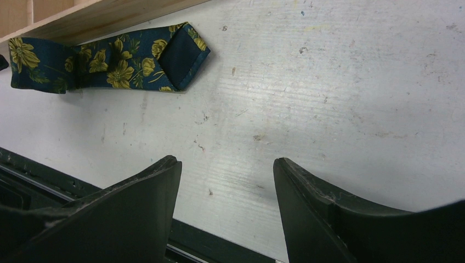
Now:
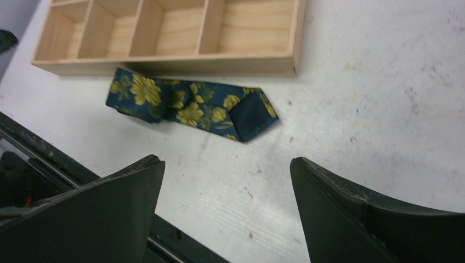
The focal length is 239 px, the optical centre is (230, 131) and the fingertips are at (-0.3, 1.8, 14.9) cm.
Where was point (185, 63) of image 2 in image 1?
[93, 11]
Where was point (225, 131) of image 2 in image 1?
[158, 83]
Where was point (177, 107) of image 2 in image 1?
[103, 69]
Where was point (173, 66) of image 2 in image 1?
[85, 20]
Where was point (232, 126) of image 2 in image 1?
[164, 75]
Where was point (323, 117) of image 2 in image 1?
[265, 33]
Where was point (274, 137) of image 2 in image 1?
[215, 74]
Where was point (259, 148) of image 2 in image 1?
[201, 91]
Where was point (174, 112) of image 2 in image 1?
[101, 77]
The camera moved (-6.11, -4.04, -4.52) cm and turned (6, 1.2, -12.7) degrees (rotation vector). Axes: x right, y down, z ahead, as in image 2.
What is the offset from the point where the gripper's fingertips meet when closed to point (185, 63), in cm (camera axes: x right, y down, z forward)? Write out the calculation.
Same point in image 1: (93, 11)
Lens distortion: small
With the camera's turn undone = (93, 11) rotated by (-6, -1.2, 12.7) degrees = (120, 14)
Parallax in x = 120 - 185 = -65 px
Pixels from centre = 120 - 230 = -110 px
Depth = (focal length * move right - pixels from centre * move ahead) / parallax = (239 * (-6.11) - (-110) * (-4.52)) / (-65) = (-1460.29 - 497.2) / (-65) = -1957.49 / (-65) = 30.1 cm
Right of the camera = (x - centre x) * depth / focal length = (185 - 230) * 30.1 / 239 = -5.7 cm
Down from the camera = (y - centre y) * depth / focal length = (63 - 131) * 30.1 / 239 = -8.6 cm
From the fingertips = (right, down, depth) - fingertips = (-5.7, -8.6, 30.1) - (-0.3, 1.8, 14.9) = (-5.4, -10.4, 15.2) cm
Between the fingers? no
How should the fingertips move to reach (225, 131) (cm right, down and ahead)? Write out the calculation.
Same point in image 1: (158, 83)
Lens distortion: small
With the camera's turn undone = (158, 83) rotated by (-6, -1.2, 12.7) degrees = (163, 93)
Parallax in x = 163 - 225 = -62 px
Pixels from centre = 163 - 230 = -67 px
Depth = (focal length * move right - pixels from centre * move ahead) / parallax = (239 * (-6.11) - (-67) * (-4.52)) / (-62) = (-1460.29 - 302.84) / (-62) = -1763.13 / (-62) = 28.4 cm
Right of the camera = (x - centre x) * depth / focal length = (225 - 230) * 28.4 / 239 = -0.6 cm
Down from the camera = (y - centre y) * depth / focal length = (131 - 131) * 28.4 / 239 = 0.0 cm
From the fingertips = (right, down, depth) - fingertips = (-0.6, 0.0, 28.4) - (-0.3, 1.8, 14.9) = (-0.3, -1.8, 13.5) cm
Between the fingers? no
